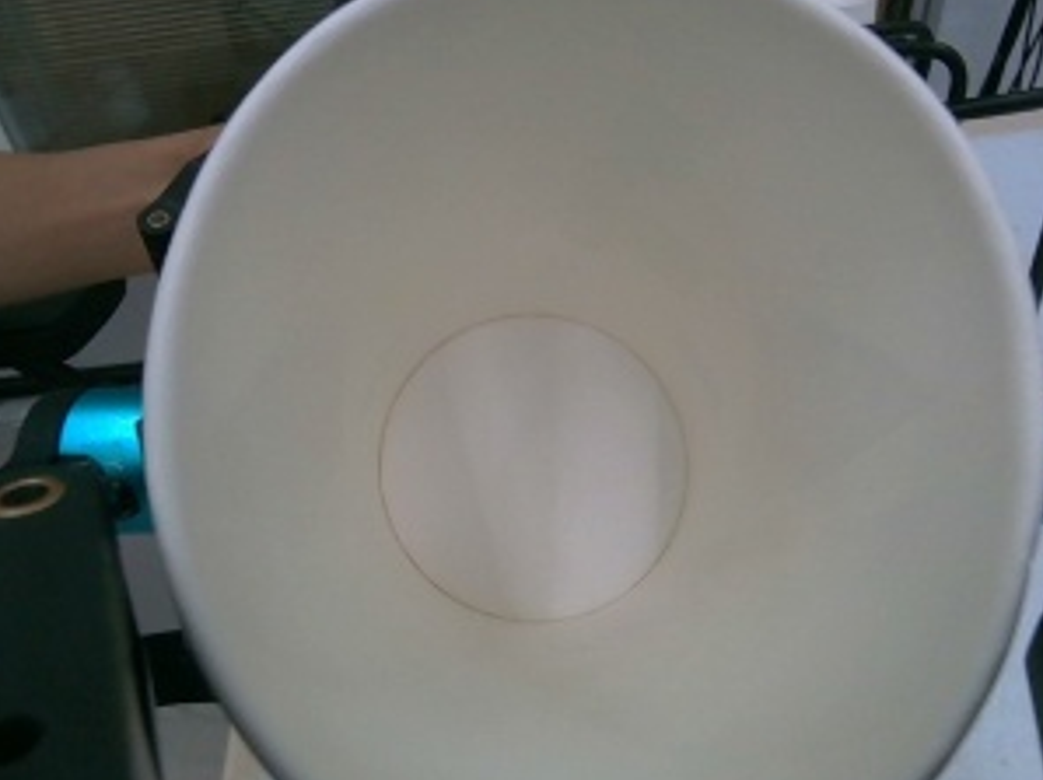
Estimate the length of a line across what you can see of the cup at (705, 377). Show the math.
Real size ≈ 8.2 cm
Opposite edges: (148, 377), (1041, 377)
Apparent size = 1041 - 148 = 893 px
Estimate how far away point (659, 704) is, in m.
0.08
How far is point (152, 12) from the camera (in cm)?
175.5
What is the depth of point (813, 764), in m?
0.07
